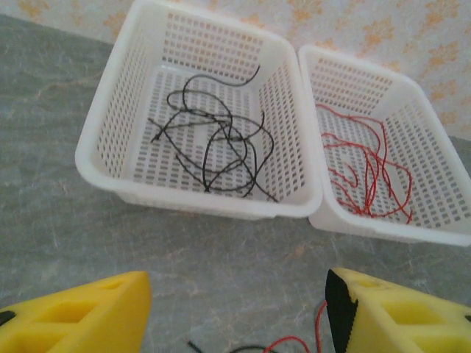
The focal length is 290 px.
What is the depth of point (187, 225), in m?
0.377
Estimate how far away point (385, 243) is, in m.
0.460
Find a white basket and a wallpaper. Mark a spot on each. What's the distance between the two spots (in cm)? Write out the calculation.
White basket: at (169, 42), depth ≈ 48.8 cm
Wallpaper: at (419, 38), depth ≈ 50.7 cm
Gap in the image plane ≈ 43.8 cm
Depth gap = 50.7 - 48.8 = 1.9 cm
Straight-line distance = √(gap in the image plane² + depth gap²) = √(43.8² + 1.9²) = 43.8 cm
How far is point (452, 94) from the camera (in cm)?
60.5
